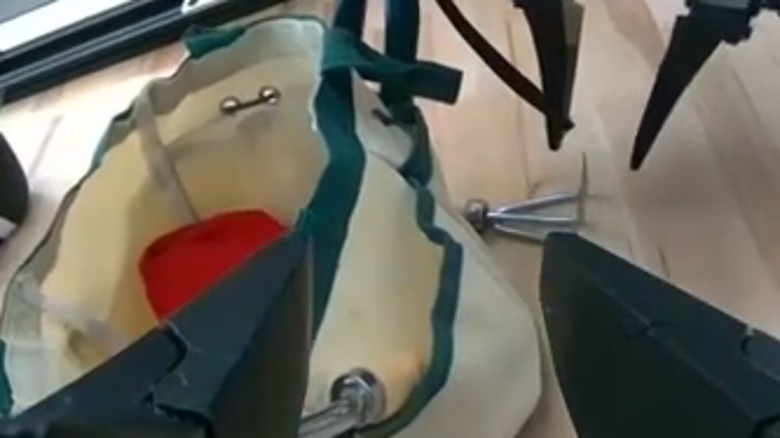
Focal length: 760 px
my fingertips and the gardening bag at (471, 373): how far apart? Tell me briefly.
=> Distance is 6.8 inches.
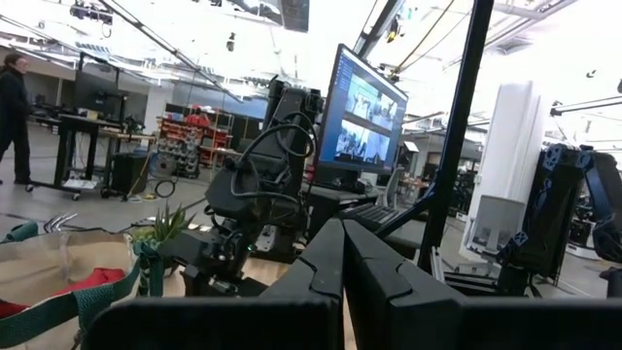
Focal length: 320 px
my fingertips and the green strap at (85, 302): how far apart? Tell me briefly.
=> Distance is 8.1 inches.
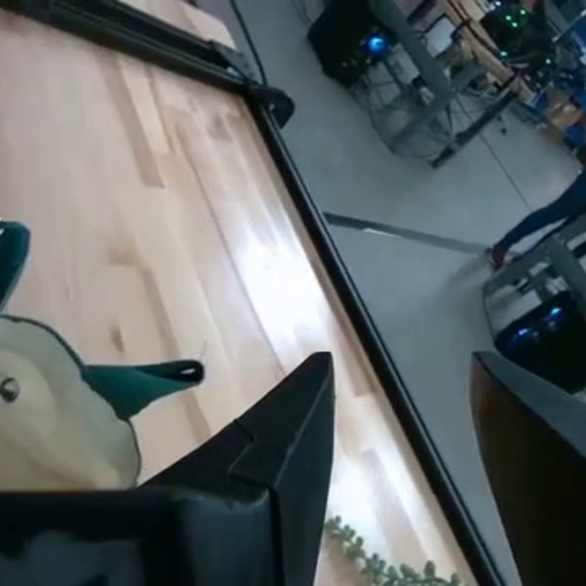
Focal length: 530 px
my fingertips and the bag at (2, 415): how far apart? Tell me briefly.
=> Distance is 7.8 inches.
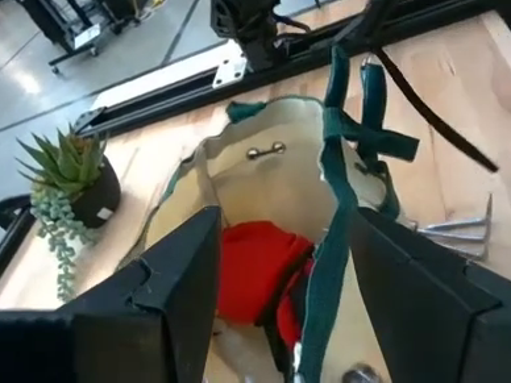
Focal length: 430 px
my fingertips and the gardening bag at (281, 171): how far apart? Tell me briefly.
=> Distance is 7.6 inches.
